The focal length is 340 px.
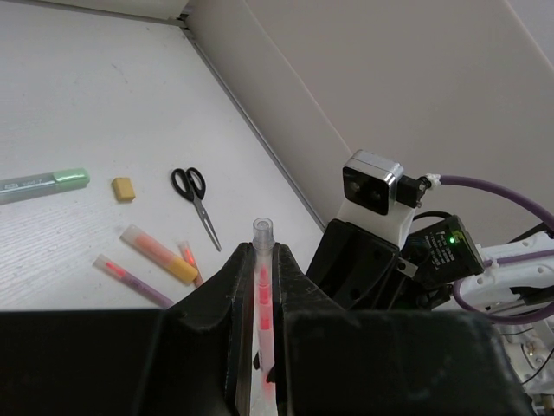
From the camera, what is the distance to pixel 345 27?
0.713 meters

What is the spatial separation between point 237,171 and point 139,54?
0.975 feet

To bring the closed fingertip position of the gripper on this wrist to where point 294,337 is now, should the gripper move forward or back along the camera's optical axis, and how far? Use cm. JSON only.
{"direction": "back", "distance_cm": 11.7}

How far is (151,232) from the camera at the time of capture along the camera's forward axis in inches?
19.47

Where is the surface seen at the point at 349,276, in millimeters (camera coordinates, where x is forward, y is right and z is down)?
(255, 52, 47)

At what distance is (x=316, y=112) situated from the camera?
807mm

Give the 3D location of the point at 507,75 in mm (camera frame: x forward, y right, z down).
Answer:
(625, 426, -256)

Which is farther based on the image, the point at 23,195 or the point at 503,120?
the point at 503,120

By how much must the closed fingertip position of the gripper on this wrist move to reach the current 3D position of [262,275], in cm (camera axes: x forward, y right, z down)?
(-1.5, -0.1, 0.8)

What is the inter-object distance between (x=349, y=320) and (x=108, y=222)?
48.4 centimetres

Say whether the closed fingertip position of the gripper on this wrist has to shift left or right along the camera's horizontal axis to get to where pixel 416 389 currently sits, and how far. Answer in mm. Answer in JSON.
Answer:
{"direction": "right", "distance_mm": 18}

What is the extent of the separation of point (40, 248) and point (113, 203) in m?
0.113

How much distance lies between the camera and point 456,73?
65.8cm

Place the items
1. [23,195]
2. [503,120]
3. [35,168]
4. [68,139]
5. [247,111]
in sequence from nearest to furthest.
[23,195] < [35,168] < [68,139] < [503,120] < [247,111]

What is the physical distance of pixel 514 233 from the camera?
71.8cm

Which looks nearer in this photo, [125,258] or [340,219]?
[340,219]

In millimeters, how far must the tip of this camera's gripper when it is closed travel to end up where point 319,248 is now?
125

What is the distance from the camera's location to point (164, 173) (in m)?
0.563

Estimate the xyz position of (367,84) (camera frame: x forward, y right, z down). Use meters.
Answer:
(0.736, 0.192, -0.280)

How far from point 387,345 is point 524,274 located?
46.4 cm

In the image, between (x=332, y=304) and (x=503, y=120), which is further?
(x=503, y=120)

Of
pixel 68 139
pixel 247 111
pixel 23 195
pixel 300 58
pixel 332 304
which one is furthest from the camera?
pixel 247 111

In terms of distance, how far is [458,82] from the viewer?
2.172 ft

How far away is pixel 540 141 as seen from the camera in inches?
25.20

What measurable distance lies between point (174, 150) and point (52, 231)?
0.259 meters

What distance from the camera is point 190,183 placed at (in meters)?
0.585

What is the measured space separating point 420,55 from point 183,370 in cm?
77.2
